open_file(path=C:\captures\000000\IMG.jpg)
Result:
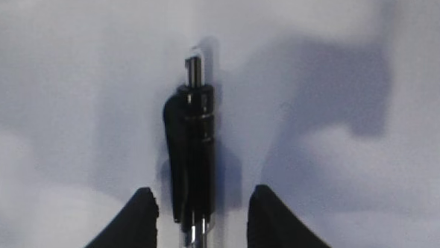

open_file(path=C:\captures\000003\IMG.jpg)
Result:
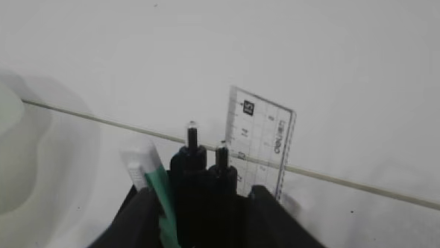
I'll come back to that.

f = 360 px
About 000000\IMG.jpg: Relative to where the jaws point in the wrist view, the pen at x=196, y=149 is 1.9 cm up.
